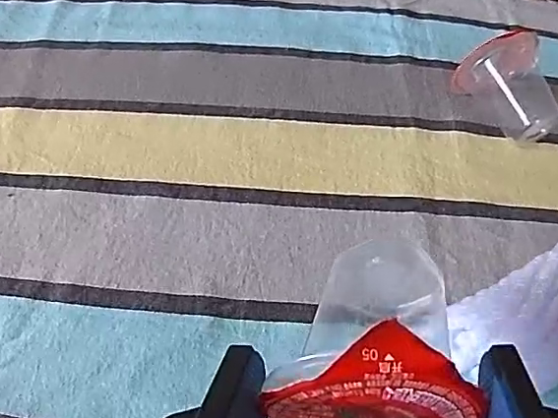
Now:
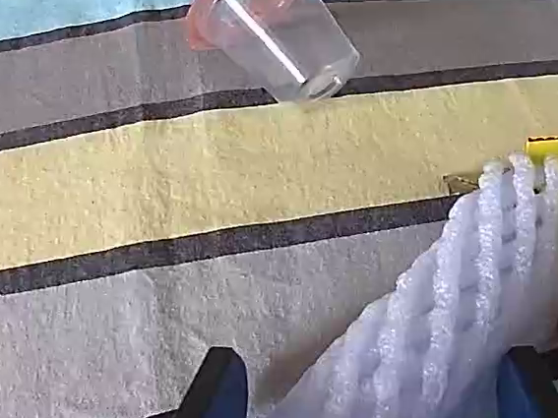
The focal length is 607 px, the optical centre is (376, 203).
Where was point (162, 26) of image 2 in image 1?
[421, 69]
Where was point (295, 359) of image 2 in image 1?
hidden
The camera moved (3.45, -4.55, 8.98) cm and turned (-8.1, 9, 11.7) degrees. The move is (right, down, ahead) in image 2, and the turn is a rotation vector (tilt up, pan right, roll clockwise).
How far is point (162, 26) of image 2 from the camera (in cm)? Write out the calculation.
In image 1: (421, 69)
Lens distortion: too large to triangulate
Depth by eye ≈ 20.2 cm
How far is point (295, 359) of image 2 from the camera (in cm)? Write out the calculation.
In image 1: hidden, so can't triangulate
Depth by eye ≈ 13.5 cm
